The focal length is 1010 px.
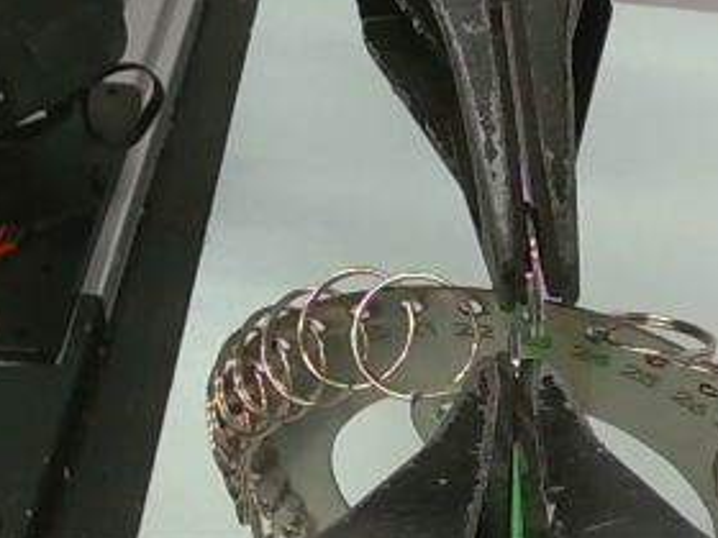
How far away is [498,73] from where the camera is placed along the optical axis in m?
0.15

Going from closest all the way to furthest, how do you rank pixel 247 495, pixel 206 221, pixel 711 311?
pixel 247 495 < pixel 711 311 < pixel 206 221

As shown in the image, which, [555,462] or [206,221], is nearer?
[555,462]

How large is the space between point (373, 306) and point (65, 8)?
0.32 metres

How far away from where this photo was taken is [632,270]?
1.720 ft

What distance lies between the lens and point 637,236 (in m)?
0.54

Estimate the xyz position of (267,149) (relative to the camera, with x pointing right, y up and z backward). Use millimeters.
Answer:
(-50, 68, -588)

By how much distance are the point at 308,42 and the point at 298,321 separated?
50.0cm

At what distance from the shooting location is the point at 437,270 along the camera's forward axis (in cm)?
52.2

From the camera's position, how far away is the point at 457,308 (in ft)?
0.58

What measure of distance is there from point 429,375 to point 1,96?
0.31 m

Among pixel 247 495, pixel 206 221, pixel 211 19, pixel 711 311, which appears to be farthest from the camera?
pixel 211 19

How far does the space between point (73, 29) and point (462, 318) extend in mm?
323

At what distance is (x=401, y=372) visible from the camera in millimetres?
187

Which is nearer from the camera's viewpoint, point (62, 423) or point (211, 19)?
point (62, 423)

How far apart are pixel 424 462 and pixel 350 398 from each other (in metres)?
0.09

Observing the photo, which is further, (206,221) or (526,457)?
(206,221)

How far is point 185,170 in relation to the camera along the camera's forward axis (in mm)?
582

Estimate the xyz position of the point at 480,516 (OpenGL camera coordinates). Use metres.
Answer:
(0.011, -0.022, -0.088)

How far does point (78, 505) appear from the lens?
1.421 ft

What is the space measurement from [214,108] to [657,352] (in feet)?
1.59

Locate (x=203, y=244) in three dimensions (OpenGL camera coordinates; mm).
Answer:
(-78, 12, -535)

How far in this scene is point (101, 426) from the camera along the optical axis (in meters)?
0.46
